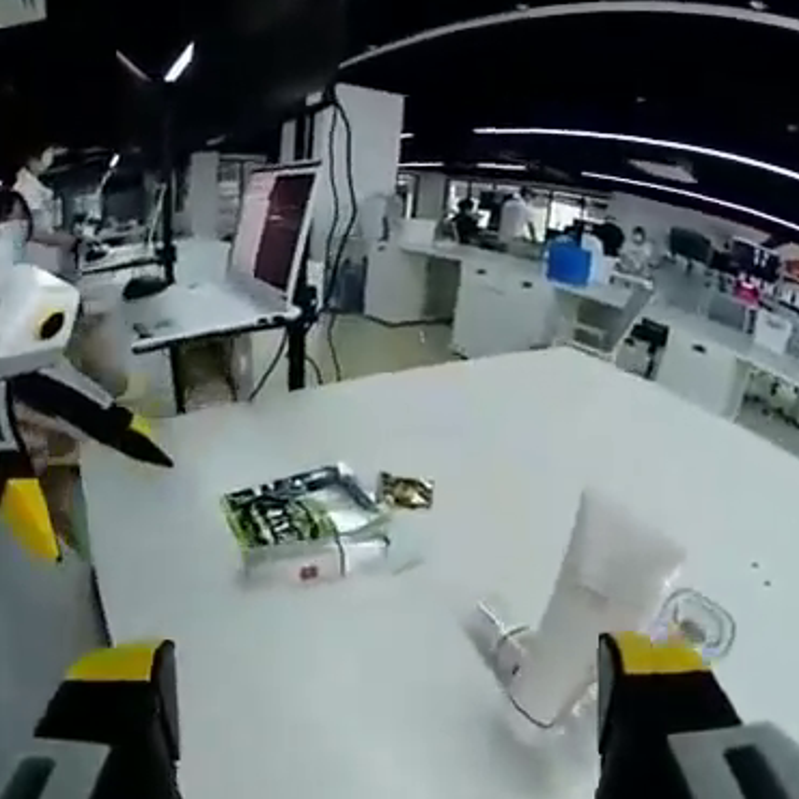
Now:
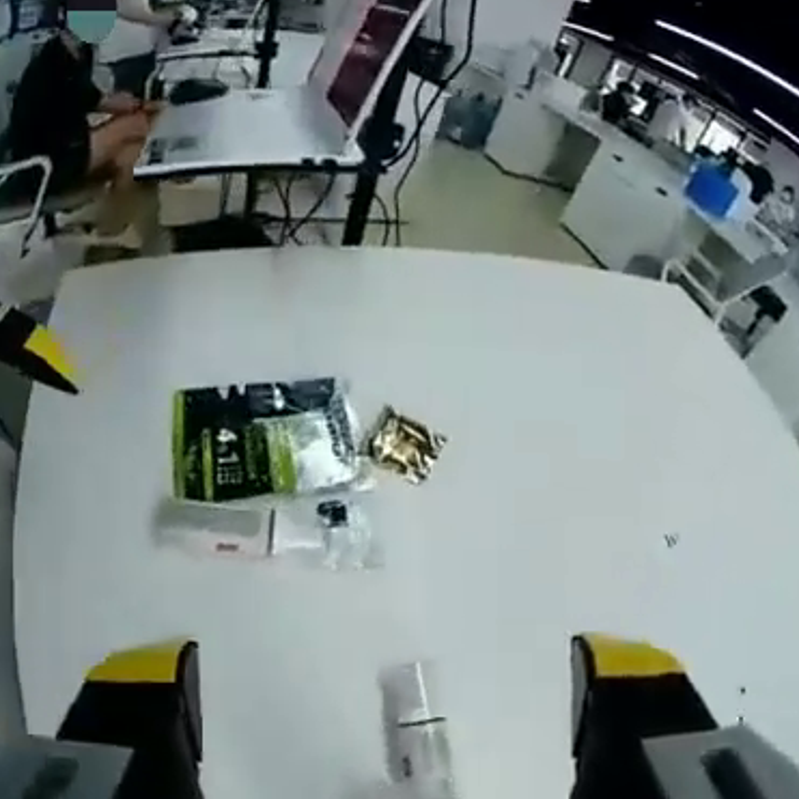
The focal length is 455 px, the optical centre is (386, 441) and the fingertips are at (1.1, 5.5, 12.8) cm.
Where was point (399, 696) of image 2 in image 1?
[485, 634]
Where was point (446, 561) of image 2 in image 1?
[470, 547]
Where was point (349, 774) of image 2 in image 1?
[473, 700]
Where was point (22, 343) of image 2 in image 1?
[126, 426]
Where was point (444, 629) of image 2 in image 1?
[495, 583]
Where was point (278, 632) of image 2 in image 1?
[370, 621]
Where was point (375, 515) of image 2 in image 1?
[404, 535]
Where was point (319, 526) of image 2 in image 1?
[374, 546]
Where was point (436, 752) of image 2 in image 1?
[530, 655]
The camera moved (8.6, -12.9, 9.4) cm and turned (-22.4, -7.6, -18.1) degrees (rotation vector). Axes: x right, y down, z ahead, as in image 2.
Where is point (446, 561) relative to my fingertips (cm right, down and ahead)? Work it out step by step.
In image 1: (470, 547)
Lens distortion: small
Without the rotation = (470, 547) rotated by (22.4, 7.6, 18.1) degrees = (522, 401)
Shift in y = 401 - 561 = -160 px
Pixels from centre = 401 - 441 = -40 px
Depth = (focal length * move down - pixels from centre * move ahead) / shift = (455 * (-12.9) - (-40) * 9.4) / (-160) = (-5869.5 - (-376)) / (-160) = -5493.5 / (-160) = 34.3 cm
Right of the camera: about 4.7 cm
Down from the camera: about 9.3 cm
From the fingertips = (right, down, depth) - fingertips = (4.7, 9.3, 34.3) - (1.1, 5.5, 12.8) = (3.6, 3.8, 21.5) cm
Would the fingertips close on that exact spot? no
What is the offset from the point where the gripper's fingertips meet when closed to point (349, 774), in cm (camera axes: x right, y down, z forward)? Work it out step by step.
In image 1: (473, 700)
Lens distortion: too large to triangulate
Depth: about 23.7 cm
Right of the camera: about -2.4 cm
Down from the camera: about 21.6 cm
From the fingertips = (right, down, depth) - fingertips = (-2.4, 21.6, 23.7) - (1.1, 5.5, 12.8) = (-3.5, 16.1, 10.9) cm
Would the fingertips close on that exact spot? no
